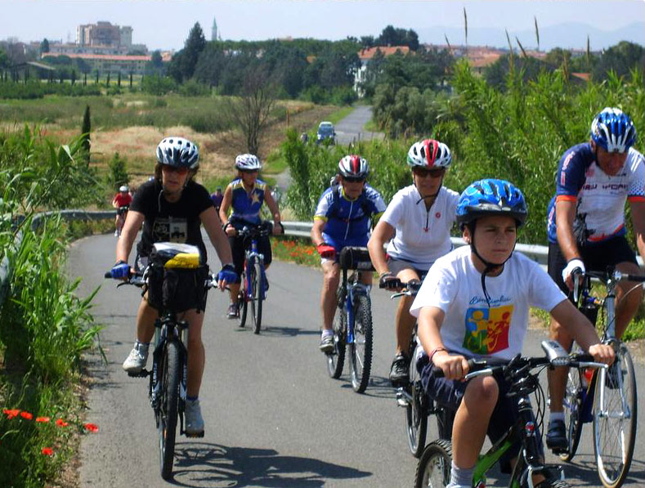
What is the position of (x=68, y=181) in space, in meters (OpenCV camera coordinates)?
(-2.41, -0.59, 19.66)

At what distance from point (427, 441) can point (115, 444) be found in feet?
6.83

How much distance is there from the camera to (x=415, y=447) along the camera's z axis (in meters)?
13.1

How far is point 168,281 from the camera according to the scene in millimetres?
12215

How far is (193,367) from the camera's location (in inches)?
515

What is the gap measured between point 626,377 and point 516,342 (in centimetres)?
245

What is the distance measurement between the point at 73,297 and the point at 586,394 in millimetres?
8069

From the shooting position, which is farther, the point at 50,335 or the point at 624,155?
the point at 50,335

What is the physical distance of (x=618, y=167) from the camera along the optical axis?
12.4 meters

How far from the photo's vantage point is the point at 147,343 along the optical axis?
13.7 m

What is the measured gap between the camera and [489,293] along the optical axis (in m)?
9.04

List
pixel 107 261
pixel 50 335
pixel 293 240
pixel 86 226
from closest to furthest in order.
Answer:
pixel 50 335 → pixel 107 261 → pixel 293 240 → pixel 86 226

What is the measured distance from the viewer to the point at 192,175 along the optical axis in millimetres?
13853

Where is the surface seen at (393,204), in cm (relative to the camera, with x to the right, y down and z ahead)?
(51, -28, 1474)

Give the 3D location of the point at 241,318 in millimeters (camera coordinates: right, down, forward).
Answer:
(-960, 883, 24577)

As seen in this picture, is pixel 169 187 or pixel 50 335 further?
pixel 50 335

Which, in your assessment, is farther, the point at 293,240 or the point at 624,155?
the point at 293,240

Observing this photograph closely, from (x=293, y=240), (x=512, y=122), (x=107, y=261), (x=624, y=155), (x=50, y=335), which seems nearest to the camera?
(x=624, y=155)

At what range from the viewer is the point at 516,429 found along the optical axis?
8185mm

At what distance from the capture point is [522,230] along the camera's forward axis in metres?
28.5

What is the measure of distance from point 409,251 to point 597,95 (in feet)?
42.0

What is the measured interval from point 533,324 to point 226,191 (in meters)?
4.22

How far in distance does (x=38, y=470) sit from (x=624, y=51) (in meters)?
52.7
